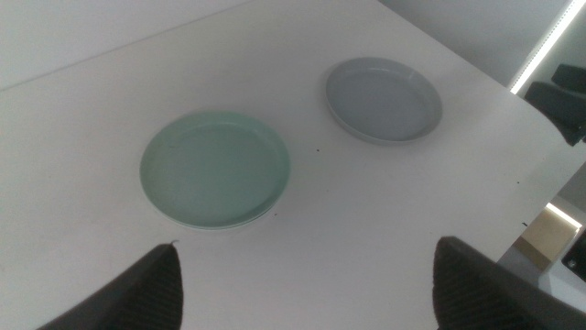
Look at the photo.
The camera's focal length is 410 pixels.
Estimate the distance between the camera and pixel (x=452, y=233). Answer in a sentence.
From the look of it, pixel (x=452, y=233) is 525 mm from the camera.
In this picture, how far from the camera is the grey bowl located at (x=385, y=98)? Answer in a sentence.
The grey bowl located at (x=385, y=98) lies at roughly 657 mm from the camera.
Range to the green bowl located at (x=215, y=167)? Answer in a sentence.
The green bowl located at (x=215, y=167) sits 541 mm from the camera.
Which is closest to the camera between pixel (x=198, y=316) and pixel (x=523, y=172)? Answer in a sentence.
From the camera's viewpoint, the closer of pixel (x=198, y=316) and pixel (x=523, y=172) is pixel (x=198, y=316).
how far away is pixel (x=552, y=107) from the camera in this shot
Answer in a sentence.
The range from the camera to pixel (x=552, y=107) is 411 mm.
